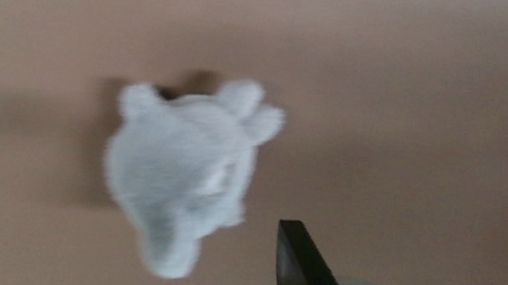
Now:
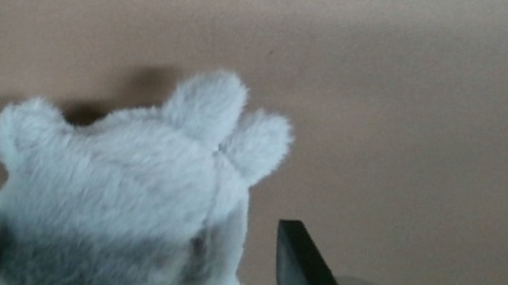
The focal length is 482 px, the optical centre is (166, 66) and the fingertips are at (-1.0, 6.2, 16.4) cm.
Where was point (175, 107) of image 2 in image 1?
[222, 96]
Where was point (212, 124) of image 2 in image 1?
[240, 108]
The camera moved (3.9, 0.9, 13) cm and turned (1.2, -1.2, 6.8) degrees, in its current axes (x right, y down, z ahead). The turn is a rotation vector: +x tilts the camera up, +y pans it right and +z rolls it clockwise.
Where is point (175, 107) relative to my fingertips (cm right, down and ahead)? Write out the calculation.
In image 1: (222, 96)
Lens distortion: small
With the camera's turn undone = (222, 96) rotated by (-1.2, 1.2, -6.8) degrees = (236, 99)
Shift in x = 236 − 175 = 61 px
Pixels from centre = 236 − 166 = 70 px
Depth = (focal length × move right − pixels from centre × move ahead) ÷ shift = (482 × 3.9 − 70 × 13) ÷ 61 = (1879.8 − 910) ÷ 61 = 969.8 ÷ 61 = 15.9 cm
Right of the camera = (x − centre x) × depth ÷ focal length = (175 − 166) × 15.9 ÷ 482 = 0.3 cm
Down from the camera = (y − centre y) × depth ÷ focal length = (107 − 66) × 15.9 ÷ 482 = 1.4 cm
From the fingertips = (right, down, depth) − fingertips = (0.3, 1.4, 15.9) − (-1.0, 6.2, 16.4) = (1.3, -4.8, -0.5) cm
Between the fingers? no
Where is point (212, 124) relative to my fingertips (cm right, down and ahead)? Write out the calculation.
In image 1: (240, 108)
Lens distortion: small
With the camera's turn undone = (240, 108) rotated by (-1.2, 1.2, -6.8) degrees = (256, 109)
Shift in x = 256 − 212 = 44 px
Pixels from centre = 256 − 166 = 90 px
Depth = (focal length × move right − pixels from centre × move ahead) ÷ shift = (482 × 3.9 − 90 × 13) ÷ 44 = (1879.8 − 1170) ÷ 44 = 709.8 ÷ 44 = 16.1 cm
Right of the camera = (x − centre x) × depth ÷ focal length = (212 − 166) × 16.1 ÷ 482 = 1.5 cm
Down from the camera = (y − centre y) × depth ÷ focal length = (124 − 66) × 16.1 ÷ 482 = 1.9 cm
From the fingertips = (right, down, depth) − fingertips = (1.5, 1.9, 16.1) − (-1.0, 6.2, 16.4) = (2.5, -4.3, -0.3) cm
Between the fingers? no
